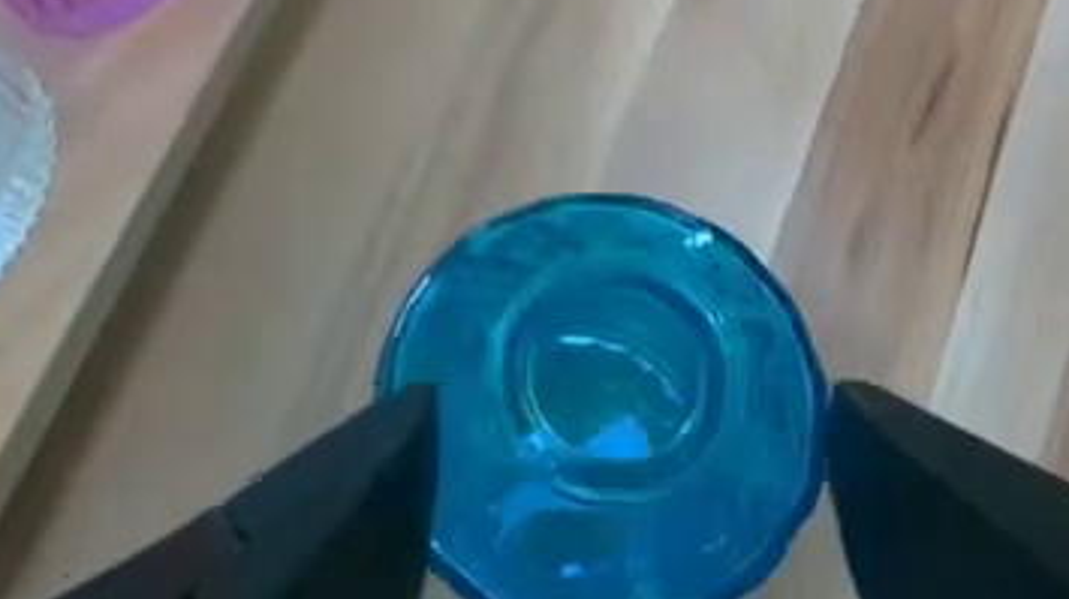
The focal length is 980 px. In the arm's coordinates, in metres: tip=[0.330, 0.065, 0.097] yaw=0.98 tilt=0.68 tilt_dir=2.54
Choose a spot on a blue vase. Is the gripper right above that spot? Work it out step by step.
Blue vase: pixel (606, 419)
Where the gripper would land: (644, 437)
Gap right in the image: about -0.005 m
Gap up in the image: about 0.002 m
Image right, in the arm's axes = (cos(yaw), sin(yaw)) = (cos(0.98), sin(0.98)) = (0.557, 0.830)
Image up, in the arm's axes = (-sin(yaw), cos(yaw)) = (-0.830, 0.557)
Move = gap right * image right + gap up * image up = -0.005 * (0.557, 0.830) + 0.002 * (-0.830, 0.557) = (-0.004, -0.003) m
Goal = tip + move = (0.330, 0.065) + (-0.004, -0.003) = (0.326, 0.062) m
Length of the move = sqrt((-0.004)^2 + (-0.003)^2) = 0.005 m
Lined up (within 0.02 m)? 0.005 < 0.02, so yes
